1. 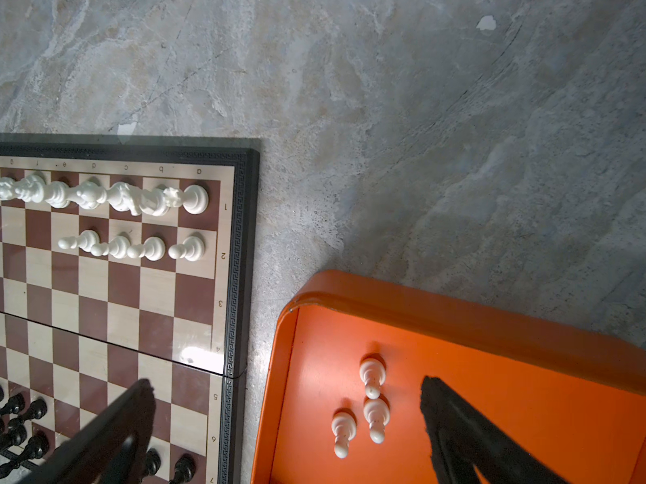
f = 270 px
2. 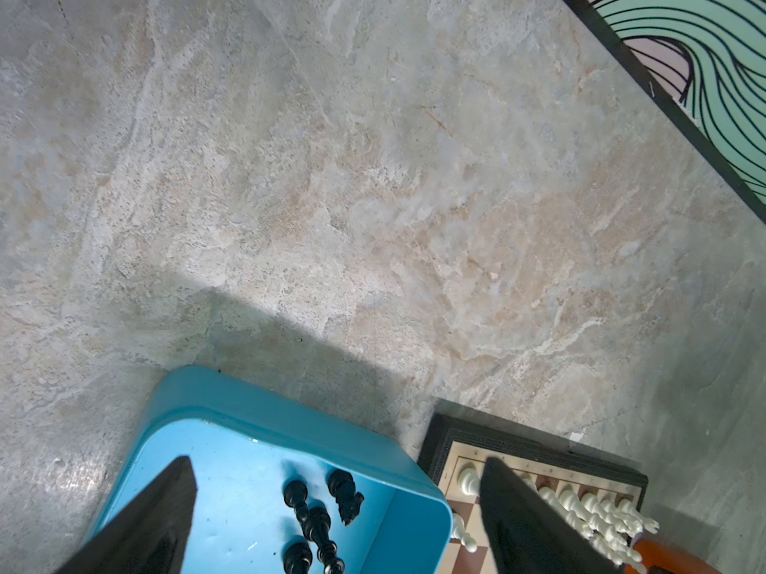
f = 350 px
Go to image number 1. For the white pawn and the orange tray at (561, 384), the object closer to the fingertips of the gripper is the white pawn.
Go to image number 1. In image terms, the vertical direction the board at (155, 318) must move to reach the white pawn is down.
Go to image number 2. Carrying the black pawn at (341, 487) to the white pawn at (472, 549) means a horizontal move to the right in the frame.
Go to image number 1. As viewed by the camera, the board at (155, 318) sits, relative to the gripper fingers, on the left.
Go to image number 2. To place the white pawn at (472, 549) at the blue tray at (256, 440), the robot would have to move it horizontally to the left in the image.
